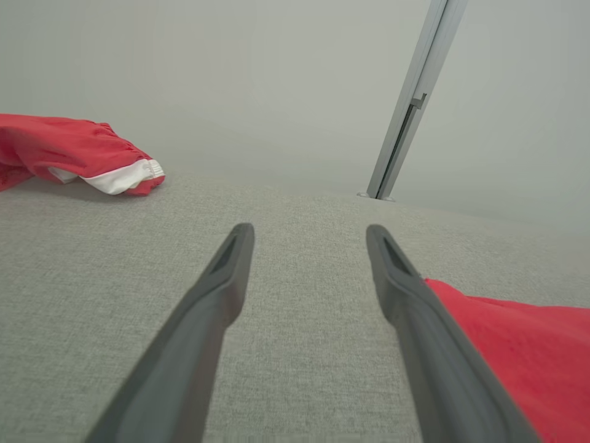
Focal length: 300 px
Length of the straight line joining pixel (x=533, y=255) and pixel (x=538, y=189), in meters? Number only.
0.508
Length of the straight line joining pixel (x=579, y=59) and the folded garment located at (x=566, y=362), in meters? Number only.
0.734
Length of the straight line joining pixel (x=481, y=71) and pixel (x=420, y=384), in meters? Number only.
0.760
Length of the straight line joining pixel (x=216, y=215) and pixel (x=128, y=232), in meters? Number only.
0.084
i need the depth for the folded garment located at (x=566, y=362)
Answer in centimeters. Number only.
20.0
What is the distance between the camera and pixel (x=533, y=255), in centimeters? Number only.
38.7
